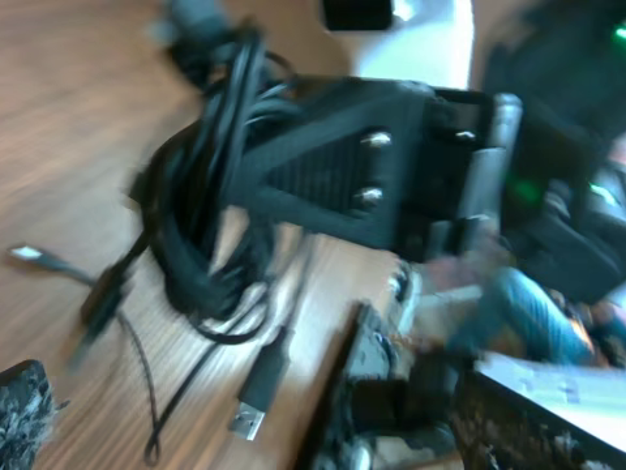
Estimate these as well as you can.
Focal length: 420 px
The left/right displacement of the green light at (625, 33) relative to the tool tip is 5.8 inches right.
Only counting the approach direction, the green light at (625, 33) is forward of the fingertip plane by 4.6 inches.
